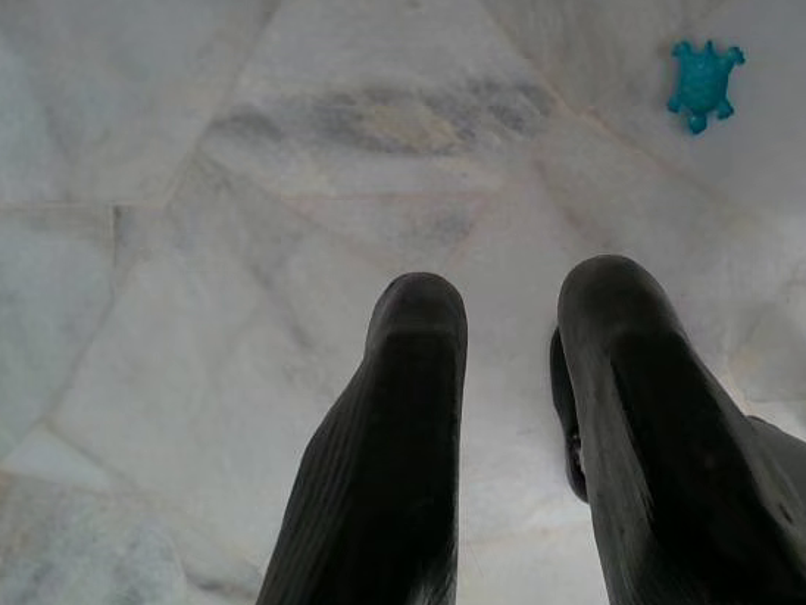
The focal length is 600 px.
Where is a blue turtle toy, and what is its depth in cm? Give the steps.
Position in the image: (702, 71)
Endpoints: (702, 129), (710, 41)
Size in pixels = √((710 − 702)² + (129 − 41)²) = 88 px
Real size ≈ 8.7 cm
Depth = focal length × real size / size in pixels = 600 × 8.7 / 88 = 59.3 cm
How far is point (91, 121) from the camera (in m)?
0.68
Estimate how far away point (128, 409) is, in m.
0.69
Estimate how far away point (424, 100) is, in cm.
64.2
